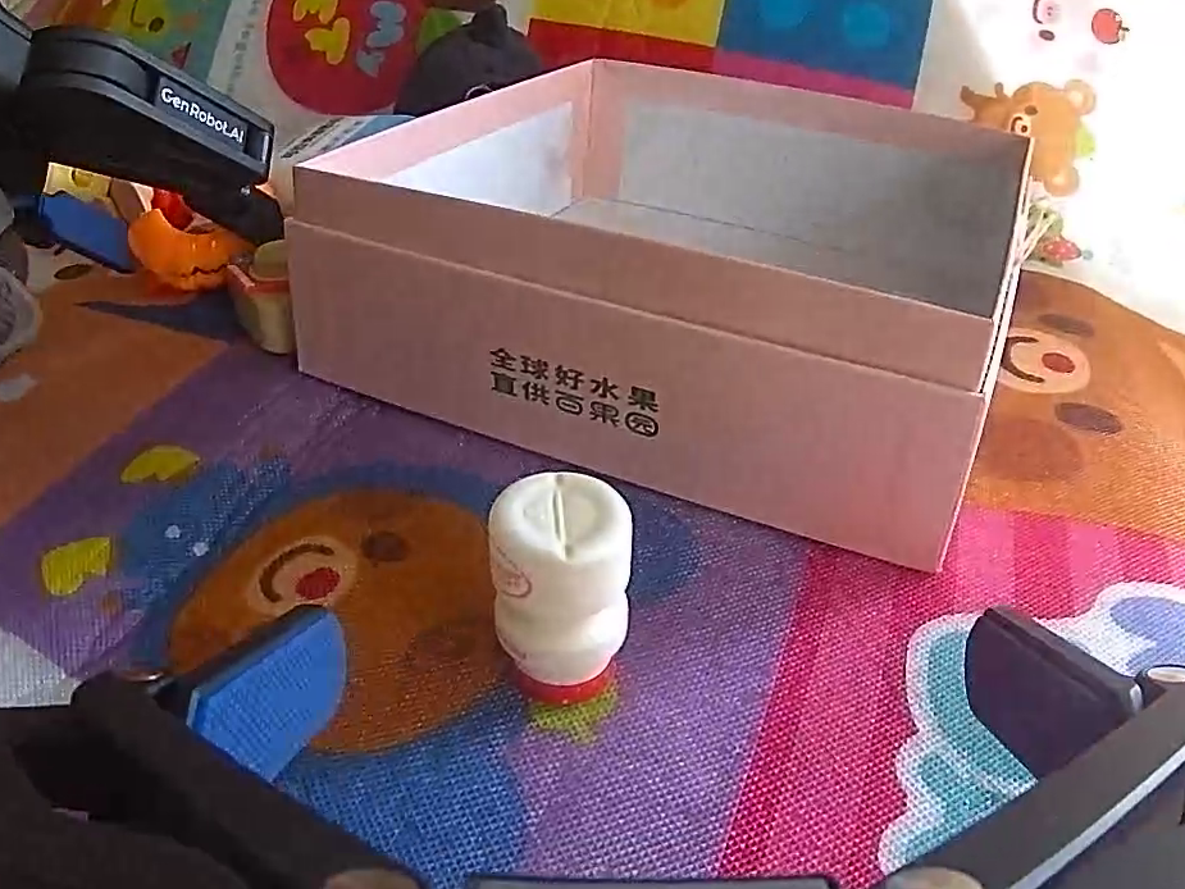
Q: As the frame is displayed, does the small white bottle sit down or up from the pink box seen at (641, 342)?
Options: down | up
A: down
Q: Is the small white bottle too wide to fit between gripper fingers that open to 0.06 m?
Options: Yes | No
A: No
